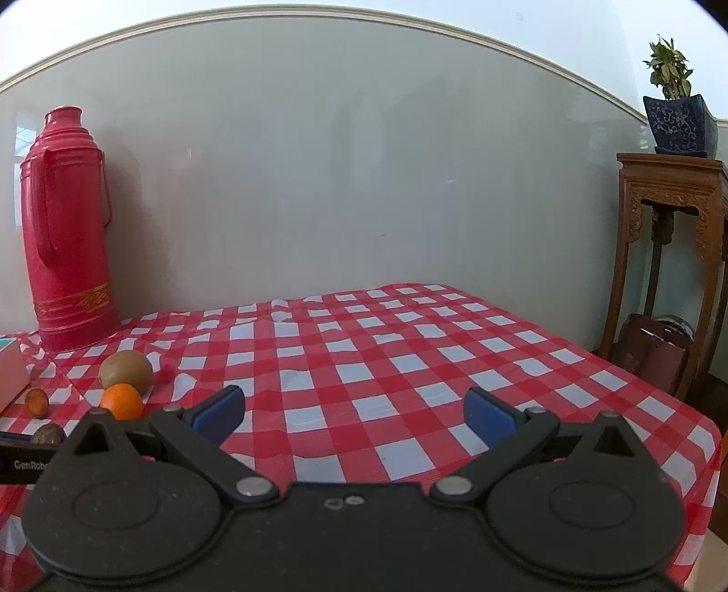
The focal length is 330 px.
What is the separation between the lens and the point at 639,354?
599 mm

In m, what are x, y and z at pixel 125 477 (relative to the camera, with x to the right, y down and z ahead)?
(-0.046, 0.034, 0.050)

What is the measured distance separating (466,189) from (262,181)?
0.39 metres

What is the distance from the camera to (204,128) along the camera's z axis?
46.6cm

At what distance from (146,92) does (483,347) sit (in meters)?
0.66

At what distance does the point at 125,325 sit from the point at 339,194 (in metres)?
0.42

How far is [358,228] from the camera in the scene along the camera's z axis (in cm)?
58.5

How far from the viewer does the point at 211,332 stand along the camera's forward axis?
406 millimetres

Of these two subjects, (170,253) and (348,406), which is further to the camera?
(170,253)

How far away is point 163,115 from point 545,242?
0.84 meters

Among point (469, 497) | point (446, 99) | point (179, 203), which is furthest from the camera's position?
point (446, 99)

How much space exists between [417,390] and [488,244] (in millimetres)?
486

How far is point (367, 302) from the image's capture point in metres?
0.53

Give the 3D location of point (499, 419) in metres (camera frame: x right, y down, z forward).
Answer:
(0.047, 0.036, 0.098)

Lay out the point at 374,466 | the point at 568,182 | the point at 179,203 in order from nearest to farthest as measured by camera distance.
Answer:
the point at 374,466 < the point at 179,203 < the point at 568,182

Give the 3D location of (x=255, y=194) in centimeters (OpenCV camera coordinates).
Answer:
(-16.3, -18.9, 52.3)

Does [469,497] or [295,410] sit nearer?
[469,497]

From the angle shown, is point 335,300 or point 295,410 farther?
point 335,300

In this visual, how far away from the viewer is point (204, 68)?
432 mm

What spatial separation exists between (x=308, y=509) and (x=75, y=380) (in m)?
0.39

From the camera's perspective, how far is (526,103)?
23.47 inches

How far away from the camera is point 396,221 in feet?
1.97

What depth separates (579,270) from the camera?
0.76 metres
